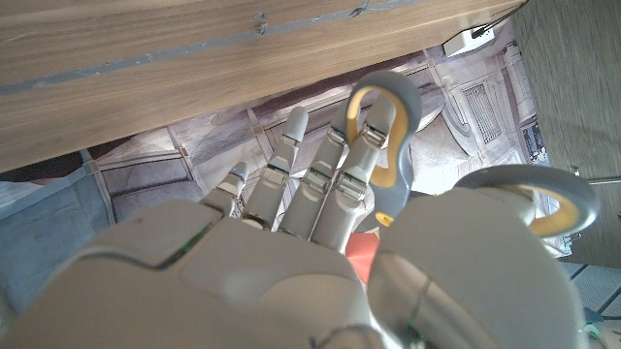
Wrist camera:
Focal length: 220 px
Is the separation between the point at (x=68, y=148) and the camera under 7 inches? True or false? false
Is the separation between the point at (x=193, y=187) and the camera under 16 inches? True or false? false
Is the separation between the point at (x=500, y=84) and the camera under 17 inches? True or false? false
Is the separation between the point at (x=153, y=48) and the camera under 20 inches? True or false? true
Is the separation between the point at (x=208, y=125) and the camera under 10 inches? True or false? false
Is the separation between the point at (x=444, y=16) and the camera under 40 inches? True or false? true
